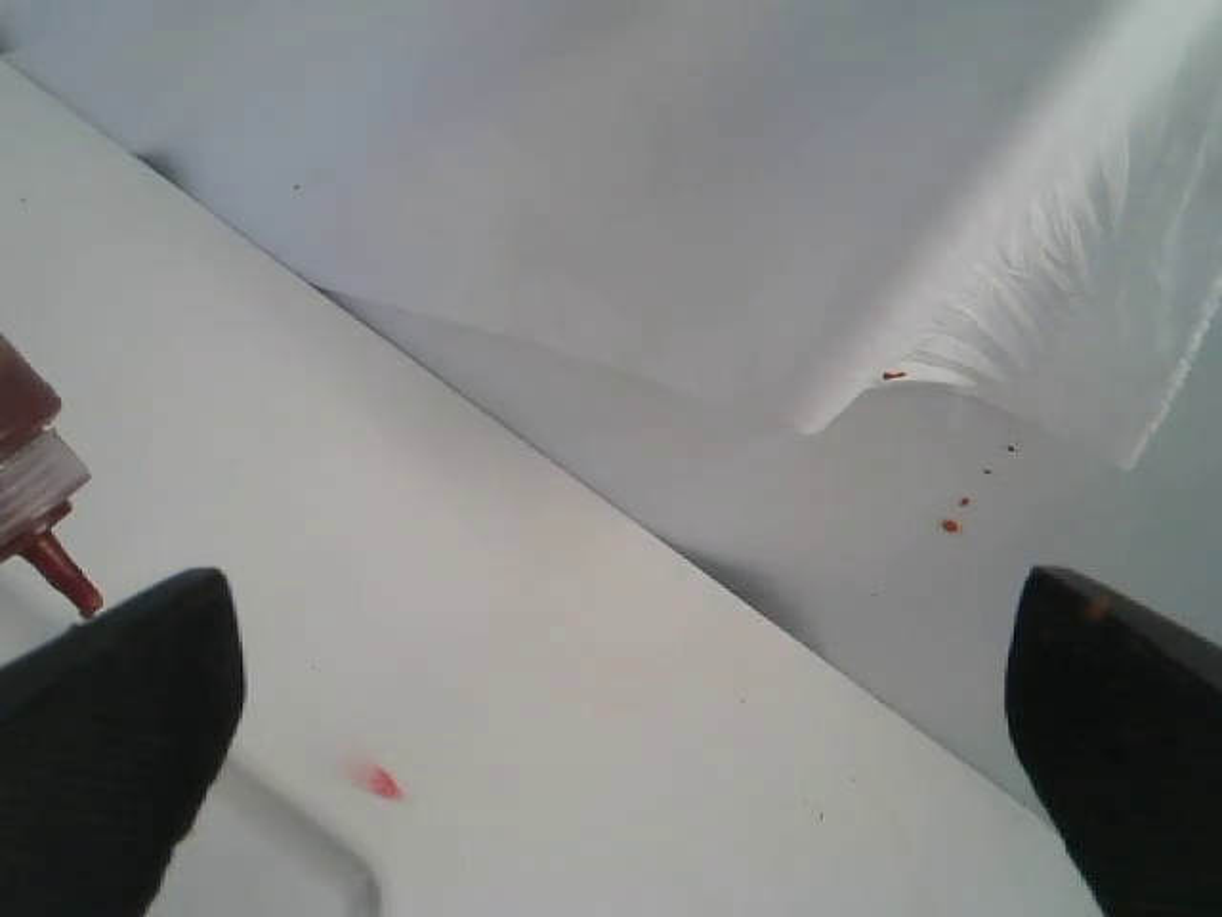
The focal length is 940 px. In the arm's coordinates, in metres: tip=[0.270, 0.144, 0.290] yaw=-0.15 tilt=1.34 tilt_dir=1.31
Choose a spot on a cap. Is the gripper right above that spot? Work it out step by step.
Cap: pixel (29, 480)
Where the gripper would land: below the picture
Gap right in the picture ≈ -0.119 m
Gap up in the picture ≈ 0.144 m
Picture right, in the arm's axes = (cos(yaw), sin(yaw)) = (cos(-0.15), sin(-0.15)) = (0.989, -0.149)
Picture up, in the arm's axes = (-sin(yaw), cos(yaw)) = (0.149, 0.989)
Move = gap right × picture right + gap up × picture up = -0.119 × (0.989, -0.149) + 0.144 × (0.149, 0.989) = (-0.096, 0.160) m
Target = tip + move = (0.270, 0.144) + (-0.096, 0.160) = (0.174, 0.304) m
Distance to move = √((-0.096)² + 0.160²) = 0.187 m
Lined up (within 0.02 m)? 0.187 ≥ 0.02, so no
